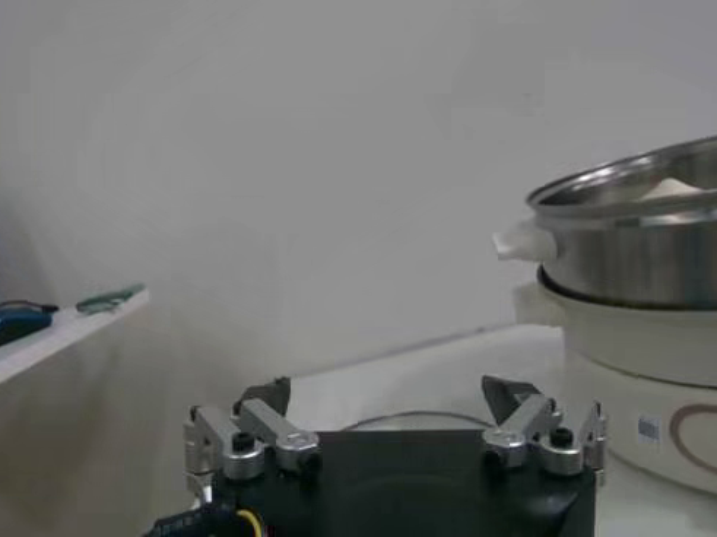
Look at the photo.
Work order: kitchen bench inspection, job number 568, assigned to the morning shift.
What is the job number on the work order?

Job number 568

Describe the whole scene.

A black gripper with silver metal jaws is at the bottom of the view, facing a plain pale wall. On the right, a cream-coloured appliance with a metal pot section on top stands on a white surface. On the left, a white shelf holds a dark blue item and a green item.

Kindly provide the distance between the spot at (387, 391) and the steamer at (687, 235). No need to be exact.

43 centimeters.

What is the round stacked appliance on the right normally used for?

It is normally used for cooking or steaming food.

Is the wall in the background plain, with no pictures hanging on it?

Yes, it's plain.

